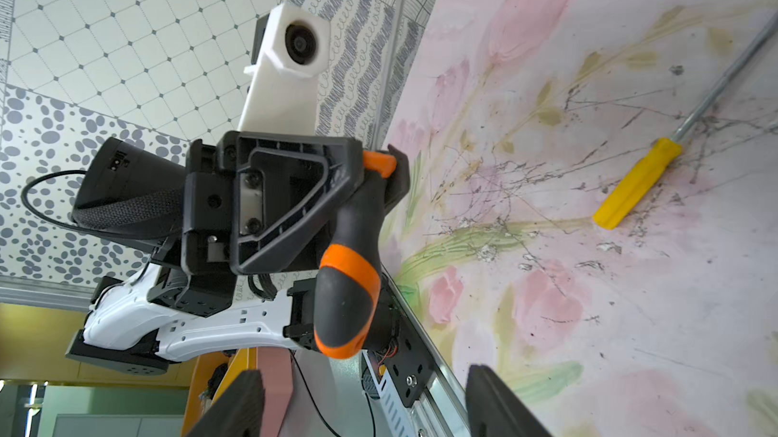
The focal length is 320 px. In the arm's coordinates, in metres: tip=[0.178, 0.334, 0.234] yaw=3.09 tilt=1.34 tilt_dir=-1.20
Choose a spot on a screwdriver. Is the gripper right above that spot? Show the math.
Screwdriver: at (644, 175)
Spot straight below the gripper: (705, 421)
Gap right in the picture ≈ 0.040 m (measured in the arm's xy plane; from this camera angle, the point appears left of the landing spot)
Gap up in the picture ≈ 0.133 m
Picture right, in the arm's axes = (cos(yaw), sin(yaw)) = (cos(3.09), sin(3.09)) = (-0.999, 0.052)
Picture up, in the arm's axes = (-sin(yaw), cos(yaw)) = (-0.052, -0.999)
Move = gap right × picture right + gap up × picture up = 0.040 × (-0.999, 0.052) + 0.133 × (-0.052, -0.999) = (-0.047, -0.131) m
New position = tip + move = (0.178, 0.334) + (-0.047, -0.131) = (0.131, 0.203) m
Length of the move = √((-0.047)² + (-0.131)²) = 0.139 m
Lined up (within 0.02 m)? 0.139 ≥ 0.02, so no
